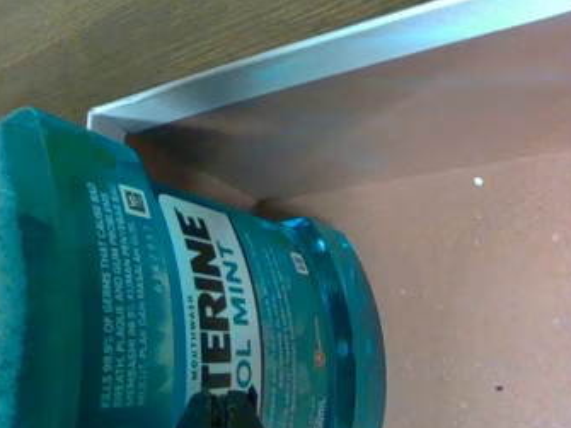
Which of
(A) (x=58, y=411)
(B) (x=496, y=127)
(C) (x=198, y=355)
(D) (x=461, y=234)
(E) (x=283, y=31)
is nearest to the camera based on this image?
(A) (x=58, y=411)

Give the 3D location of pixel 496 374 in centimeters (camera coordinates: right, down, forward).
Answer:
(6.0, 4.6, 16.6)

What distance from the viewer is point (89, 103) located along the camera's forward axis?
269 millimetres

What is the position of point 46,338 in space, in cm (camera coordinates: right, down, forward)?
(-3.4, 1.8, 7.5)

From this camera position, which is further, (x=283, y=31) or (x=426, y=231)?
(x=283, y=31)

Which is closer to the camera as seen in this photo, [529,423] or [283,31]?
[529,423]

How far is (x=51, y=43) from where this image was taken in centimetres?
29.3

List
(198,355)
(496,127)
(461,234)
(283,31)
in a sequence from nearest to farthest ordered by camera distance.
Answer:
(198,355)
(496,127)
(461,234)
(283,31)

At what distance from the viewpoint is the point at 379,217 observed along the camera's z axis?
0.19m

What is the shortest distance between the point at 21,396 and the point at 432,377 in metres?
0.13

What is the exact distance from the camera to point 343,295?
5.85 inches

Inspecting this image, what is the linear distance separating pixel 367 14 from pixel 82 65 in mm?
150

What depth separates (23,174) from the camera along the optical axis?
0.08 meters

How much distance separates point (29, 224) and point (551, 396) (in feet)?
0.48

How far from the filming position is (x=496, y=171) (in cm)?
17.8

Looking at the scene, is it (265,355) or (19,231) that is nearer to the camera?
(19,231)

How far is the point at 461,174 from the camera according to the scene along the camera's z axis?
0.18 metres

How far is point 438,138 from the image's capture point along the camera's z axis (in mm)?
157

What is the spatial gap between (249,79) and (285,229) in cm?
4.6

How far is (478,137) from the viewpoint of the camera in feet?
0.52

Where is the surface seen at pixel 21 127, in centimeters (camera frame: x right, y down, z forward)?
(-4.3, -1.4, 8.7)

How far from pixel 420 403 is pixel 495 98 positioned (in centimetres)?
9.3

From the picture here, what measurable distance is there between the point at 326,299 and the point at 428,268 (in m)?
0.05
